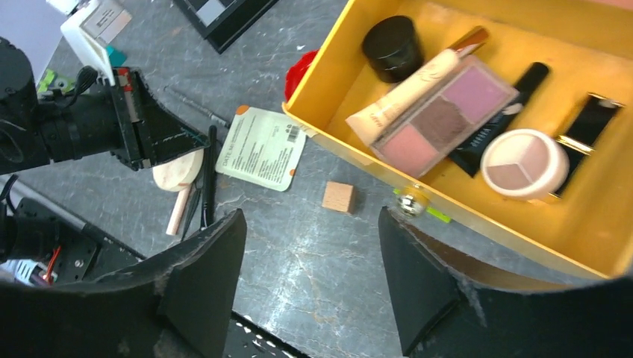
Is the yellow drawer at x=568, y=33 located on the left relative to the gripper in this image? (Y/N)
N
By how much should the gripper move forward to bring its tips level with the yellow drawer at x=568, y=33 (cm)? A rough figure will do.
approx. 16 centimetres
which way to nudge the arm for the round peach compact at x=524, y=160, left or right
right
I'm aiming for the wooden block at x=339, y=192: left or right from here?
right
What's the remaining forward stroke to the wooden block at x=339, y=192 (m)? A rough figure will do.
approx. 0.13 metres
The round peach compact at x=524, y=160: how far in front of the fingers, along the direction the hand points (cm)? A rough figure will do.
approx. 7 centimetres
